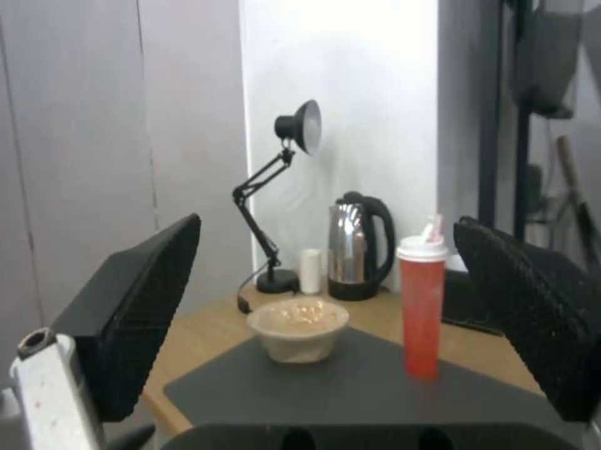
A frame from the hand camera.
Query: How far is the white lid near 412,249 to the large white bowl near 291,320 in m?
Result: 0.297 metres.
Query: How long is the white lid near 412,249 at its longest point in m?
Result: 0.082 metres.
Query: Quick check: width of the white lid near 412,249 in m?
Result: 0.041 metres.
Query: Give me the range from the camera to the large white bowl. Measure in m.
Result: 0.683 metres.
Query: I'd like to know the width of the large white bowl. Measure in m.
Result: 0.170 metres.
